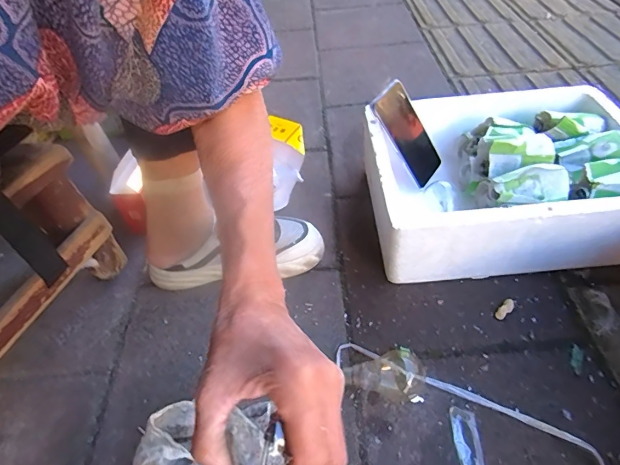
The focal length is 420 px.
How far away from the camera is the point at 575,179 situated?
558mm

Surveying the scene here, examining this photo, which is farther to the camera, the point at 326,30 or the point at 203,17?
the point at 326,30

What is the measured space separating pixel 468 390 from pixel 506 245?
0.186 m

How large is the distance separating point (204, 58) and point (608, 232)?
527 millimetres

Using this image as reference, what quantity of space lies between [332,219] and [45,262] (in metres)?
0.399

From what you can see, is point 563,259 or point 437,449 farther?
point 563,259

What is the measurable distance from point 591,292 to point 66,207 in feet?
2.285

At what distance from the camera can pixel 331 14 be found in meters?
1.297

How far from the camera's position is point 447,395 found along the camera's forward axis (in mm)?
479

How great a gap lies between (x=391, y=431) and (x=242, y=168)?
0.331 metres

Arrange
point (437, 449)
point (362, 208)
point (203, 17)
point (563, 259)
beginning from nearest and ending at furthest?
point (203, 17), point (437, 449), point (563, 259), point (362, 208)

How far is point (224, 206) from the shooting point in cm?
32.3

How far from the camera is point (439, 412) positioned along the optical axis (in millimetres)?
468

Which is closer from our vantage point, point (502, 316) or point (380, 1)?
point (502, 316)

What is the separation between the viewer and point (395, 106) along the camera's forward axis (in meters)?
0.629

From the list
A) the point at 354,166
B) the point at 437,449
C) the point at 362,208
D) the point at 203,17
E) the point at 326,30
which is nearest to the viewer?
the point at 203,17

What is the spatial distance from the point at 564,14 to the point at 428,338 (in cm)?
118.8

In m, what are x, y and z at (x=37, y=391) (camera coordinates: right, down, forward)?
(-0.337, 0.196, 0.531)

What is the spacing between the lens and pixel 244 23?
317mm

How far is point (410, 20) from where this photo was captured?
1.230 meters

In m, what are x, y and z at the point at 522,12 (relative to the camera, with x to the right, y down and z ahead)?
(0.636, -0.657, 1.217)

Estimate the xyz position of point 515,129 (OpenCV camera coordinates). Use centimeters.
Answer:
(31.5, -15.8, 62.5)

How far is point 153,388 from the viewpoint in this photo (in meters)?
0.517
